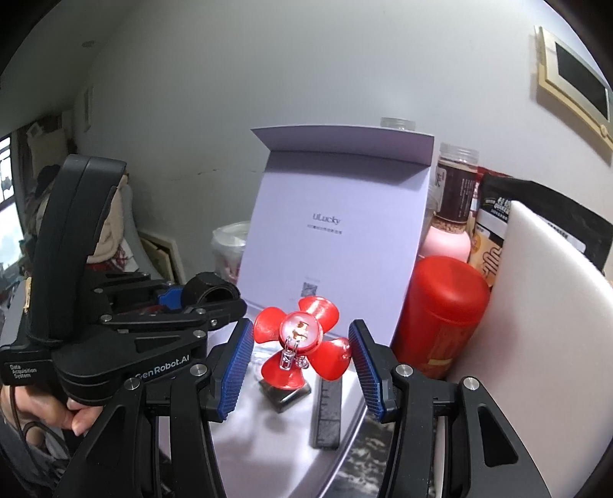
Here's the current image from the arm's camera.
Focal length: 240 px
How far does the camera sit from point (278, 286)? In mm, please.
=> 306 mm.
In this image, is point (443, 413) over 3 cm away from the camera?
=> Yes.
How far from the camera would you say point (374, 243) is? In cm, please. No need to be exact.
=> 26 cm.
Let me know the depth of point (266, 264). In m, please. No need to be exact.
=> 0.31 m.
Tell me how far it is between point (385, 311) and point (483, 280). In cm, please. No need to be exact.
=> 12 cm.
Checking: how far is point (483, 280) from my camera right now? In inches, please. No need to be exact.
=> 8 in.
